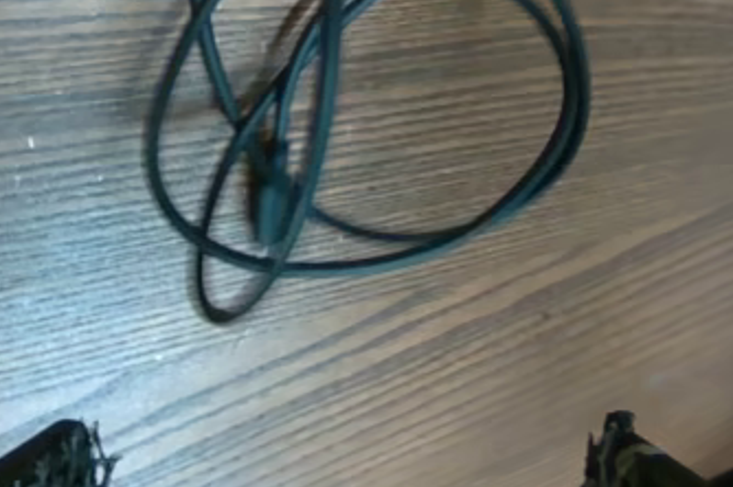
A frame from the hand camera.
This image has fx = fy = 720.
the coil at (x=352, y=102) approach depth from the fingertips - 13.6 centimetres.
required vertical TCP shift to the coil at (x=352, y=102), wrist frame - Up by 0.7 centimetres.
